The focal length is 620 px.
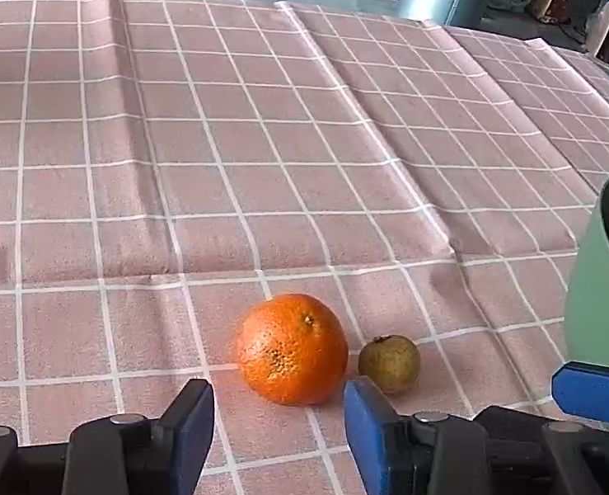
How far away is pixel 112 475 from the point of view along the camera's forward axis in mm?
82

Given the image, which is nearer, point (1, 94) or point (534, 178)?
point (1, 94)

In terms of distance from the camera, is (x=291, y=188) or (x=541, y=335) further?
(x=291, y=188)

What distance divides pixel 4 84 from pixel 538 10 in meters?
2.29

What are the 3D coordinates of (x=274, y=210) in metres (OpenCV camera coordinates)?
(-0.016, -0.020, 0.337)

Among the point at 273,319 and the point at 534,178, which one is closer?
the point at 273,319

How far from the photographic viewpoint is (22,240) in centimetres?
27.4

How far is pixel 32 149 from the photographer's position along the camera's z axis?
1.067ft

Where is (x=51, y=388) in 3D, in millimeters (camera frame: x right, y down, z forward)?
(-100, 57, 226)

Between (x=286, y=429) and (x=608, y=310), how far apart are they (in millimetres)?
152

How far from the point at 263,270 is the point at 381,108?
208mm

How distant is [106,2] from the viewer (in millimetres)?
470

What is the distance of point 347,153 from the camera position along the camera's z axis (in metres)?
0.40

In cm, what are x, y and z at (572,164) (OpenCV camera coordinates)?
(22.8, -7.0, 48.5)

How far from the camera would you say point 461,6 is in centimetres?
158.6

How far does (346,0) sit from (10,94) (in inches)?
62.01

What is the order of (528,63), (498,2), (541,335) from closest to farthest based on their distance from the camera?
1. (541,335)
2. (528,63)
3. (498,2)

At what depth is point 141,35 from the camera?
451 mm

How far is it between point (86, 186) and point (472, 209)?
0.787ft

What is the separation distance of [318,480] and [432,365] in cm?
8.7

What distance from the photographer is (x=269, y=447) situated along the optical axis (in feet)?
0.77

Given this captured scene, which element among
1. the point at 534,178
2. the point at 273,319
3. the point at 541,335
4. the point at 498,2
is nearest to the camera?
the point at 273,319

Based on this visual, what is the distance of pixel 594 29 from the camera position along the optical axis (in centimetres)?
208.1
